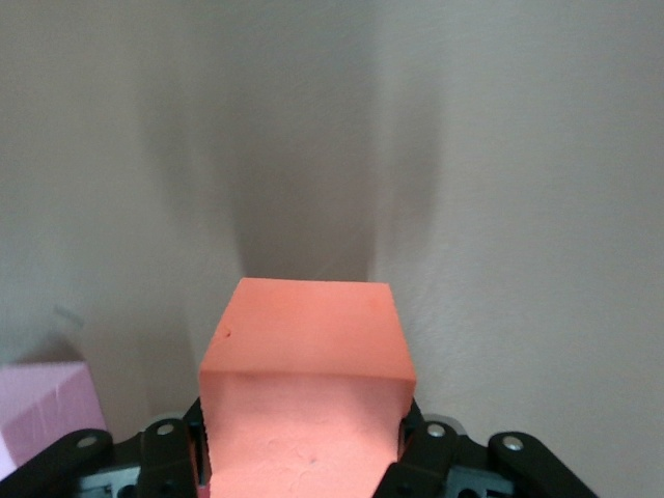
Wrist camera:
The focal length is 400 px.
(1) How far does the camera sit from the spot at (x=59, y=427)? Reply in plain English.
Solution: The estimated depth of the spot at (x=59, y=427) from the camera is 23.0 cm.
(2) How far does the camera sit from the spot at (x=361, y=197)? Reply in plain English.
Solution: The estimated depth of the spot at (x=361, y=197) from the camera is 20.2 cm.
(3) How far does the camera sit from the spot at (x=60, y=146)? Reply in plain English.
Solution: The estimated depth of the spot at (x=60, y=146) from the camera is 21.3 cm.
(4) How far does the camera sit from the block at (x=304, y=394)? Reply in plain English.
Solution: The estimated depth of the block at (x=304, y=394) from the camera is 11.2 cm.
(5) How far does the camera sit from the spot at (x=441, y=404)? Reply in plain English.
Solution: The estimated depth of the spot at (x=441, y=404) from the camera is 23.1 cm.
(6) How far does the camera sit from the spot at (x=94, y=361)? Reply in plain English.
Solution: The estimated depth of the spot at (x=94, y=361) from the camera is 25.1 cm.
